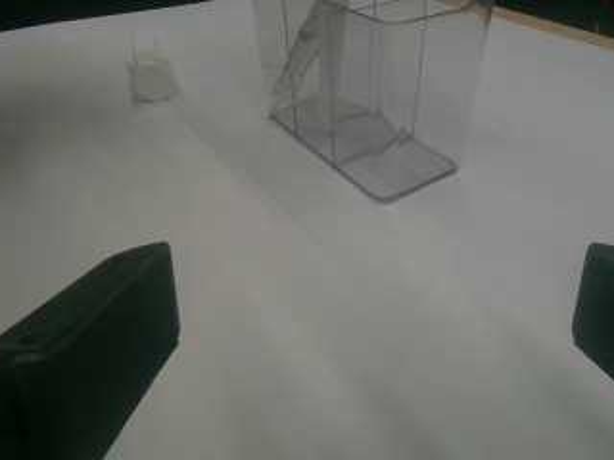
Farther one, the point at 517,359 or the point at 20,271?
The point at 20,271
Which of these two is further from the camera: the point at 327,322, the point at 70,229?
The point at 70,229
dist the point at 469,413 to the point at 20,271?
0.193 meters
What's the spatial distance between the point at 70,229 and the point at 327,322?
0.139 meters
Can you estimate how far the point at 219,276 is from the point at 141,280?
0.111 meters
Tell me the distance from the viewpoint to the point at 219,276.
0.182 meters
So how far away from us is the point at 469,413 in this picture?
0.131 meters
